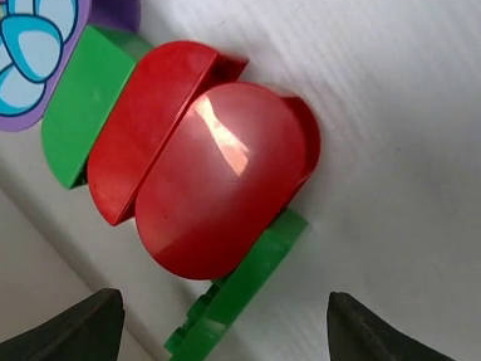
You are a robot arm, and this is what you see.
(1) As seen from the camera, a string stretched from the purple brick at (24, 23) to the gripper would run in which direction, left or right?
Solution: Right
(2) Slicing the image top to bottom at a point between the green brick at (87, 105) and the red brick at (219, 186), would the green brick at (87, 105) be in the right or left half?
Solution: Left
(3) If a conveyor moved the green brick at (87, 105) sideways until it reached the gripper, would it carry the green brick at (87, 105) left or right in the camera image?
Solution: Right
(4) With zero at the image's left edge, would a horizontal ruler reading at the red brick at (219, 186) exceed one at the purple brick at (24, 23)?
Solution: Yes
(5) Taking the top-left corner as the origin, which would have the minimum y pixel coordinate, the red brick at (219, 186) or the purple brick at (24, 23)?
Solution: The purple brick
